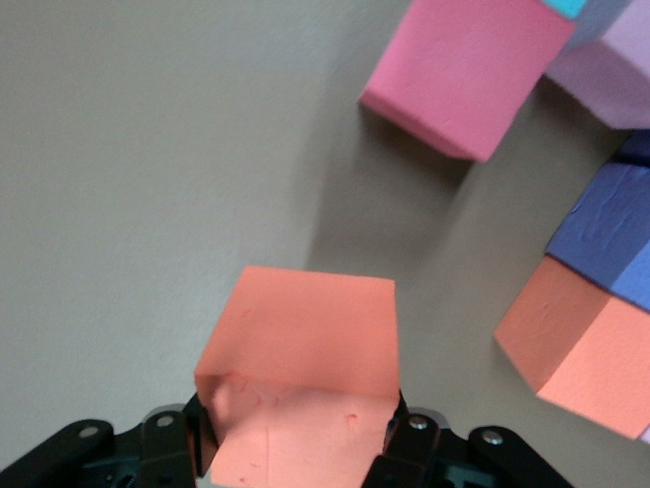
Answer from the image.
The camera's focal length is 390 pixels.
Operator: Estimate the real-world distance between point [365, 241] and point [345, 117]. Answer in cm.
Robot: 7.1
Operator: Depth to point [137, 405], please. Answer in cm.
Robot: 27.7
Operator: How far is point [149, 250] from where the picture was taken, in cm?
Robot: 24.2
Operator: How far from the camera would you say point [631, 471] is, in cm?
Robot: 27.6
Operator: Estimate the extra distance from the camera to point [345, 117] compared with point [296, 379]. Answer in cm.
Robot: 9.8
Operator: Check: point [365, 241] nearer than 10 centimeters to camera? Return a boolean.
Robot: False
